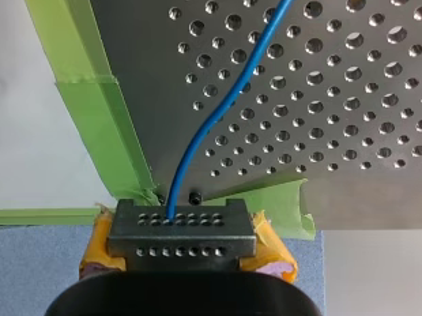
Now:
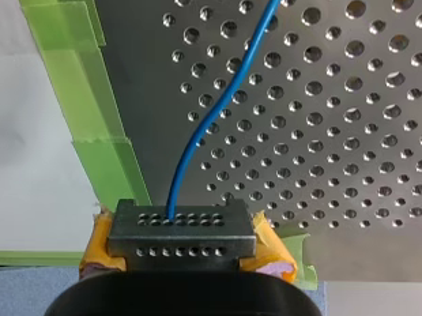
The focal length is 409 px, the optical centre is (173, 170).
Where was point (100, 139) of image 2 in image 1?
[85, 79]
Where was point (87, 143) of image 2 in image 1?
[72, 84]
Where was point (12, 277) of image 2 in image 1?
[3, 237]
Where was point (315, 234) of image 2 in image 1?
[313, 180]
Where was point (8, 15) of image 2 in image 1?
out of view
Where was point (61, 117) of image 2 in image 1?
[43, 55]
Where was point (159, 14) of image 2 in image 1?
out of view
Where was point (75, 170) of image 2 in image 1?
[61, 117]
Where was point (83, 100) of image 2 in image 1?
[65, 33]
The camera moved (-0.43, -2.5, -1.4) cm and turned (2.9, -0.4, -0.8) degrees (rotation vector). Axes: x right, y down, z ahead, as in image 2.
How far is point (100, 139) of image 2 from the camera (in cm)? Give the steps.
Same point in image 1: (85, 79)
Lens distortion: small
Without the rotation = (85, 79) rotated by (-2.9, 0.4, 0.8) degrees = (90, 99)
Parallax in y = 99 - 139 = -40 px
Pixels from centre = 99 - 170 = -71 px
Depth = (focal length × move down - pixels from centre × move ahead) / parallax = (409 × (-2.5) - (-71) × (-1.4)) / (-40) = (-1022.5 - 99.4) / (-40) = -1121.9 / (-40) = 28.0 cm
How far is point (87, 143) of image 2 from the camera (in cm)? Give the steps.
Same point in image 1: (72, 84)
Lens distortion: small
Without the rotation = (72, 84) rotated by (-2.9, 0.4, 0.8) degrees = (77, 104)
Parallax in y = 104 - 143 = -39 px
Pixels from centre = 104 - 170 = -66 px
Depth = (focal length × move down - pixels from centre × move ahead) / parallax = (409 × (-2.5) - (-66) × (-1.4)) / (-39) = (-1022.5 - 92.4) / (-39) = -1114.9 / (-39) = 28.6 cm
